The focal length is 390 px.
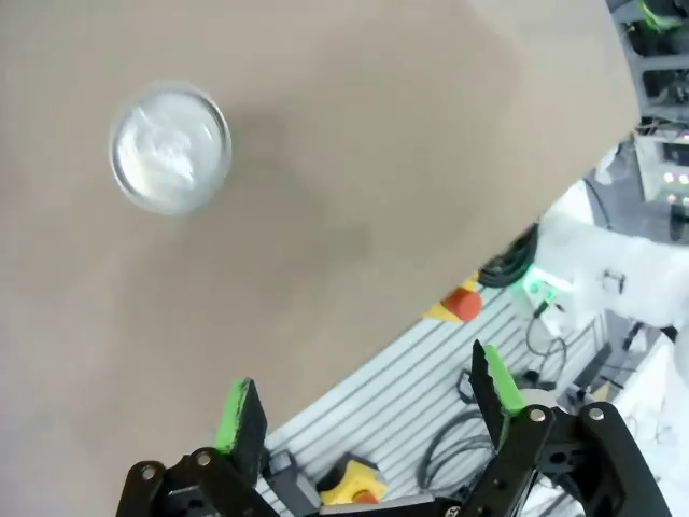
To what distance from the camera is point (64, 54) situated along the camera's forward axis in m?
0.210

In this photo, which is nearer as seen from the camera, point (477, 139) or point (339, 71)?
point (339, 71)

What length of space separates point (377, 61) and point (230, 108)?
13.0 centimetres

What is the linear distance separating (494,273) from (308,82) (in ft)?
1.262

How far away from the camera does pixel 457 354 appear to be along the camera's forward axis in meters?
0.601

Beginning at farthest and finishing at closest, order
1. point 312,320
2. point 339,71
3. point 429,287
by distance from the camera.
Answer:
point 429,287 > point 312,320 > point 339,71

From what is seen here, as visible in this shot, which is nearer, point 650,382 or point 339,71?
point 339,71

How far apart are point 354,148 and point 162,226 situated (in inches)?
6.56

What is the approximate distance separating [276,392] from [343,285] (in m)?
0.116

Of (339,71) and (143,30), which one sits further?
(339,71)

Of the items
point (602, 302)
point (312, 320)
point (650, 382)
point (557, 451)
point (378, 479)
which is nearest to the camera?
point (557, 451)

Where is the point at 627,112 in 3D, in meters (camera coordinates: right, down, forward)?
(0.421, -0.228, 0.441)

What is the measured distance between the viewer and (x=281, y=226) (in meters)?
0.308

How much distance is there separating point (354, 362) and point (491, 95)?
29.8 centimetres

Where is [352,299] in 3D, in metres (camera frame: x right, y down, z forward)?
(0.007, 0.030, 0.346)

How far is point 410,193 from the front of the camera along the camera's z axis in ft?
1.122

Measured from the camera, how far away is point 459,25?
31.9 cm

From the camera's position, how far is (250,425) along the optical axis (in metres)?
0.127

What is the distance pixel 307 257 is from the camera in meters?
0.322

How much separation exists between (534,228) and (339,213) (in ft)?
1.251

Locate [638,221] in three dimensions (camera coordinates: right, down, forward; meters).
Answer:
(1.941, -0.294, 2.048)

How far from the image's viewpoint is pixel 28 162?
220 mm

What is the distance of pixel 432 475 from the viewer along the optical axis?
0.653 m
